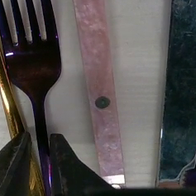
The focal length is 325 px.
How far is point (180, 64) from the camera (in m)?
0.134
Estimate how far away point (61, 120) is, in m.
0.146
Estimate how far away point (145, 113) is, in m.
0.145
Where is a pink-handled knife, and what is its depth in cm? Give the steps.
Pixel: (93, 32)
Edges: (80, 44), (109, 39)
Apparent size = √((109 − 80)² + (44 − 39)²) = 29 px
True size ≈ 1.2 cm
Depth = focal length × true size ÷ apparent size = 325 × 1.2 ÷ 29 = 13.4 cm
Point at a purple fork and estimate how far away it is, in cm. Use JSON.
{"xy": [31, 48], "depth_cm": 13.1}
